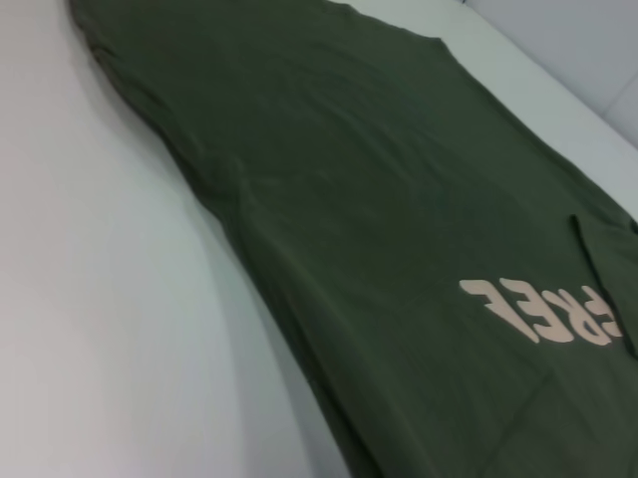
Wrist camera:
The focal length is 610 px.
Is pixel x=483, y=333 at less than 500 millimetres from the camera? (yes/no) Yes
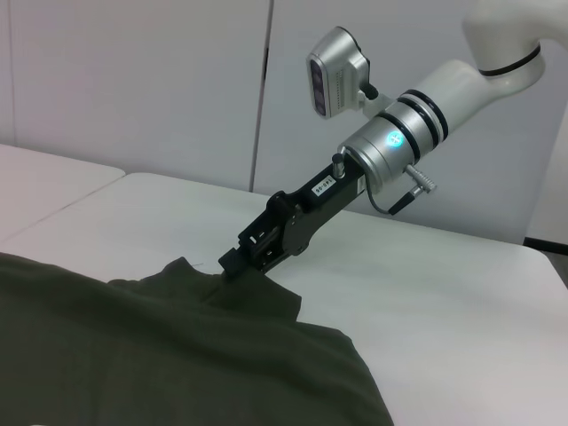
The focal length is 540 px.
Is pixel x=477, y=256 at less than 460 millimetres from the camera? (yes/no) No
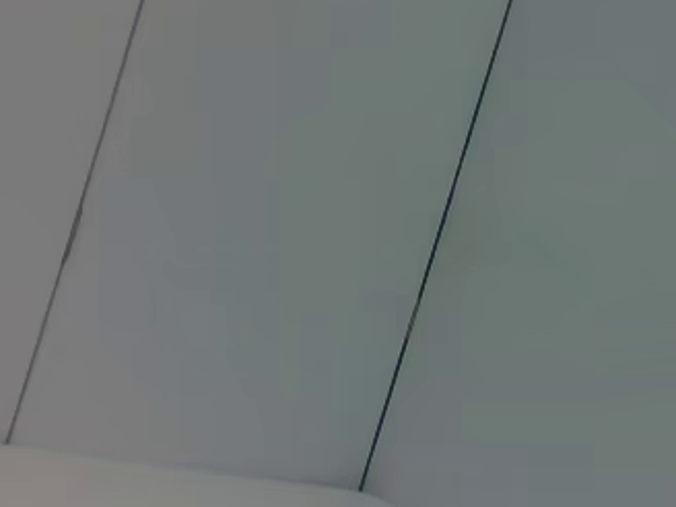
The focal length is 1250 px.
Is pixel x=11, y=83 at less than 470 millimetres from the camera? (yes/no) No
